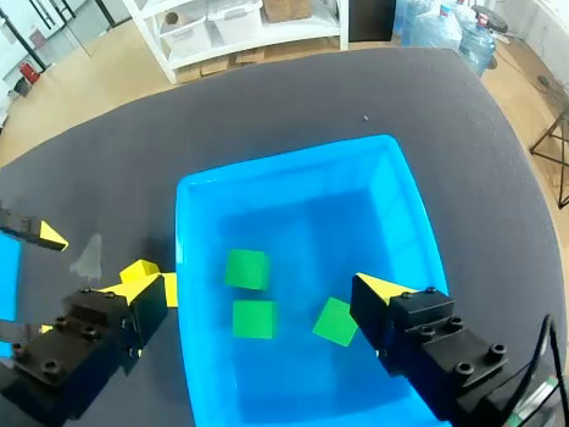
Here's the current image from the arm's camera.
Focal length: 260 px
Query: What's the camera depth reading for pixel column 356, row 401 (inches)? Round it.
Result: 7 inches.
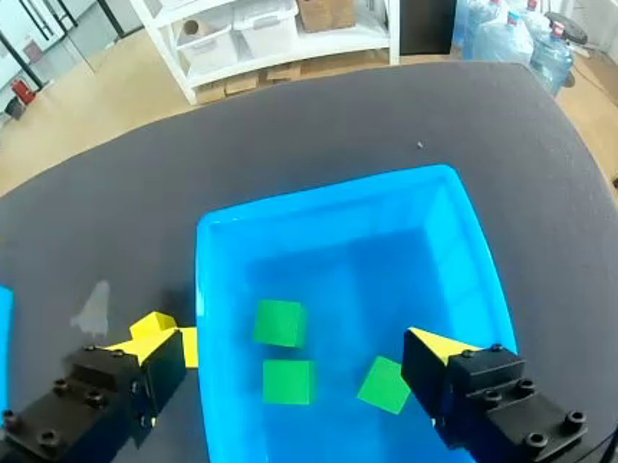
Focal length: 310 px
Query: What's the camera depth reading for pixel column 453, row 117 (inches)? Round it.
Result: 11 inches.
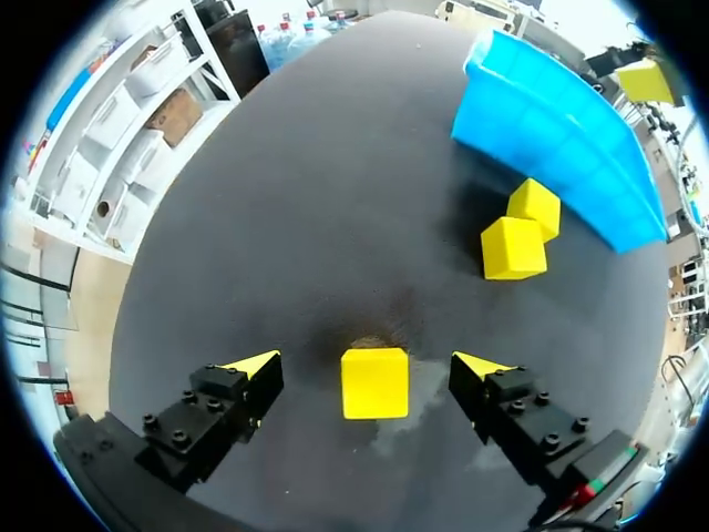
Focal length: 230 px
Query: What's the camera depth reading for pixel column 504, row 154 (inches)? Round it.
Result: 6 inches.
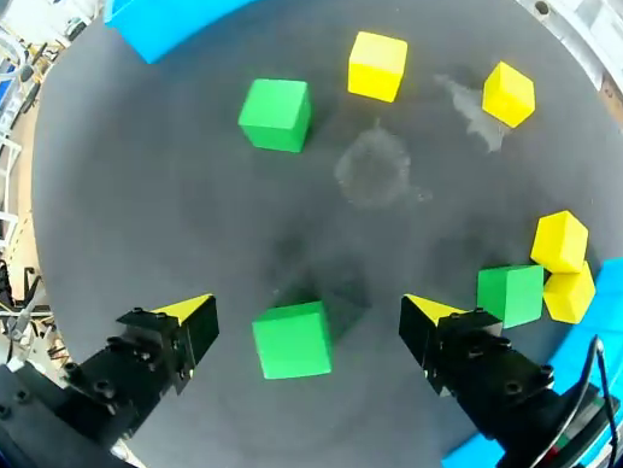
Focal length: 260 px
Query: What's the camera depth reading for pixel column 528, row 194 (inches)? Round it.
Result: 5 inches.
